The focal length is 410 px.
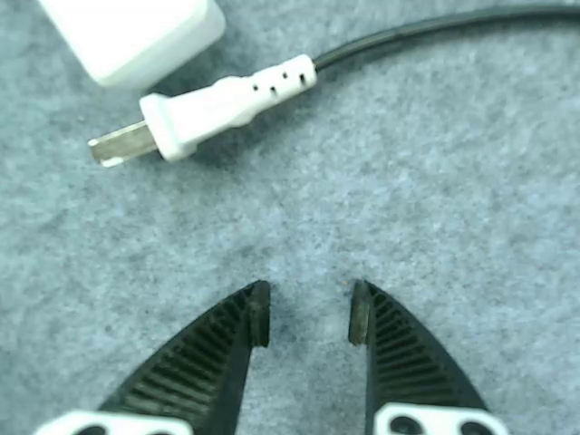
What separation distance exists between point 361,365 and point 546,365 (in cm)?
5.8

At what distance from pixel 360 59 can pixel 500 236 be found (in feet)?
0.21

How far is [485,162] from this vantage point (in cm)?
11.0

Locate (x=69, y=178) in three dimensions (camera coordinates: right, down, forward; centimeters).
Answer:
(-6.3, -1.1, 11.2)

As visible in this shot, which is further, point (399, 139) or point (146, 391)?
point (399, 139)

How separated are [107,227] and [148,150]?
3.8 centimetres

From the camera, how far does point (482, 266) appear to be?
0.389ft

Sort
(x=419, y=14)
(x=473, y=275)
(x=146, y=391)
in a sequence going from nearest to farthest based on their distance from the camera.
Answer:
(x=146, y=391) < (x=419, y=14) < (x=473, y=275)

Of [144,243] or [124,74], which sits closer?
[124,74]

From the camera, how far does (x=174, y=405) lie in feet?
0.25

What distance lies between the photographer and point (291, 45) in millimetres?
102

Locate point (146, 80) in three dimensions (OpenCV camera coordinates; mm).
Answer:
(-34, -31, 92)

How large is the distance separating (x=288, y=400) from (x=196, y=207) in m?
0.07

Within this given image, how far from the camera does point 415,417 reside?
0.07 meters

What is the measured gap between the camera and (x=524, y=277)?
12.0 centimetres

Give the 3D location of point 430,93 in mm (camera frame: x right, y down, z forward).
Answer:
(33, -32, 105)

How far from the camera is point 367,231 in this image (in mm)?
116

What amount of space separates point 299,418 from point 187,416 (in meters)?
0.07

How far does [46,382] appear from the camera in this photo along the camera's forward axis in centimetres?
13.2

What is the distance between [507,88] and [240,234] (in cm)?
8.0

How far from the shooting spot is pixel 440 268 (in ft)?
0.39

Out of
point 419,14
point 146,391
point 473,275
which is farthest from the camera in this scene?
point 473,275

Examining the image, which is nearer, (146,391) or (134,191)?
(146,391)
